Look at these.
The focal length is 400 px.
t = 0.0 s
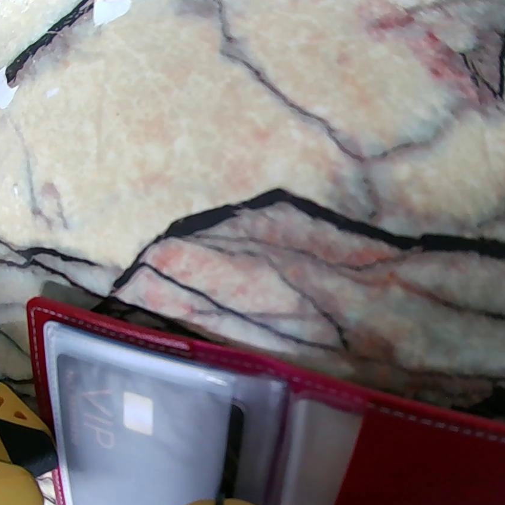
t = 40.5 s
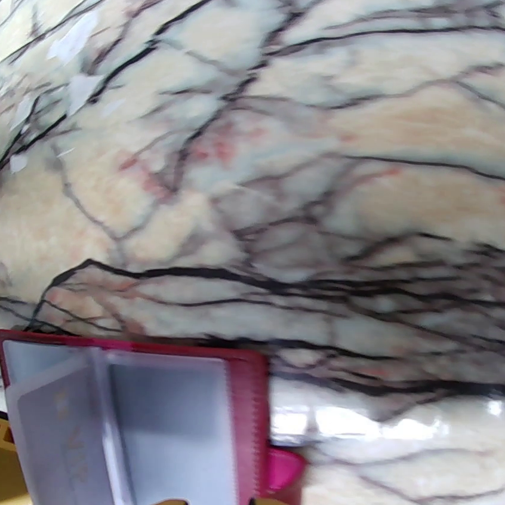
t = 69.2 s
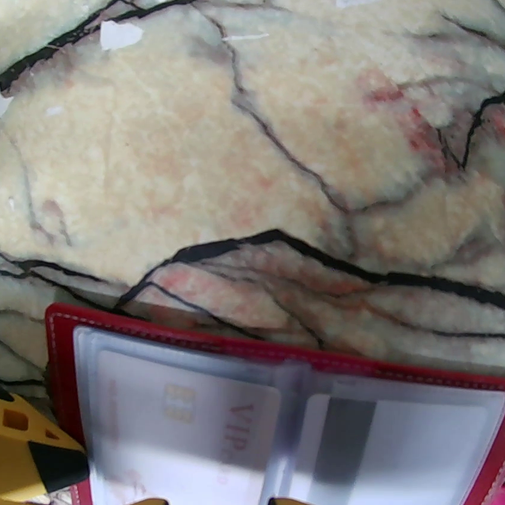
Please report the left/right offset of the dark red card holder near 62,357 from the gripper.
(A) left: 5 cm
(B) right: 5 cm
A
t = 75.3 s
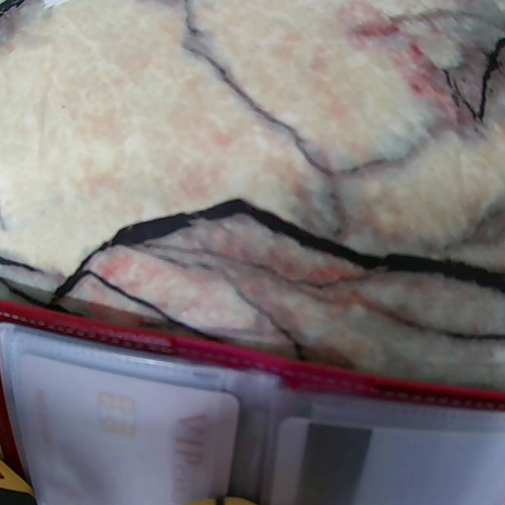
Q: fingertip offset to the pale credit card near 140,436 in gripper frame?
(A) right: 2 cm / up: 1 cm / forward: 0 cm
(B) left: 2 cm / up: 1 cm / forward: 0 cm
B
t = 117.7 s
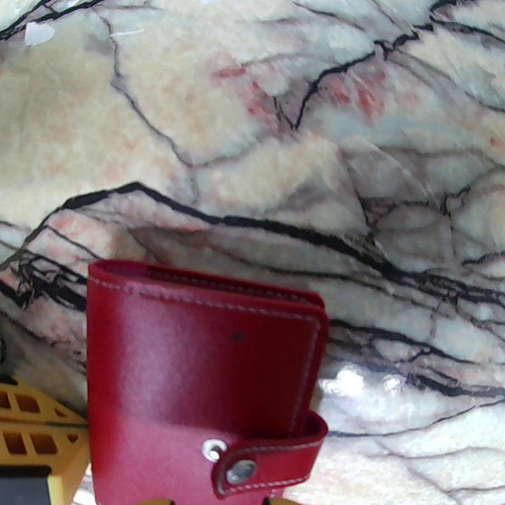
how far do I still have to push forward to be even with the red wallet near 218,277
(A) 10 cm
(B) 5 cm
B
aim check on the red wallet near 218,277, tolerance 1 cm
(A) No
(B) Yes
A
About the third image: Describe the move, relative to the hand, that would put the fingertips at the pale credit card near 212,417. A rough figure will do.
left: 1 cm / up: 0 cm / forward: 2 cm
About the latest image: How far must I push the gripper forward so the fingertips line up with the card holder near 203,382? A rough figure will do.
3 cm
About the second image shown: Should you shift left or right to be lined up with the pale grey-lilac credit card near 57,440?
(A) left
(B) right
A
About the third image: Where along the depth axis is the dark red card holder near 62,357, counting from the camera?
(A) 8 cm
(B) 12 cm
B
